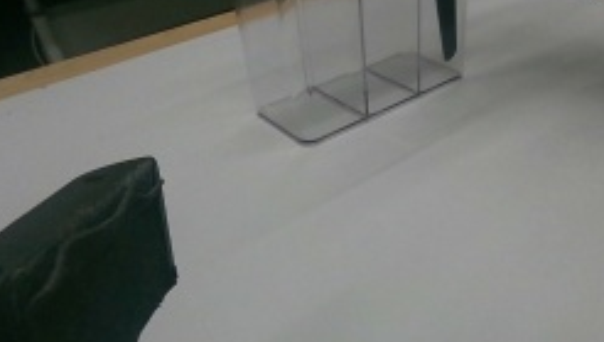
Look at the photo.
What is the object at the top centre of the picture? It is a clear plastic organiser with compartments.
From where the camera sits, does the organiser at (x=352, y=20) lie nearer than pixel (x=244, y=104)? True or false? True.
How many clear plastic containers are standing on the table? There is one clear plastic container.
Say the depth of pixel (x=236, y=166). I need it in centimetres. 29.3
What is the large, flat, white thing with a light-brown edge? It is a table.
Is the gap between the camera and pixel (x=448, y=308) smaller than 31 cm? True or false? True.
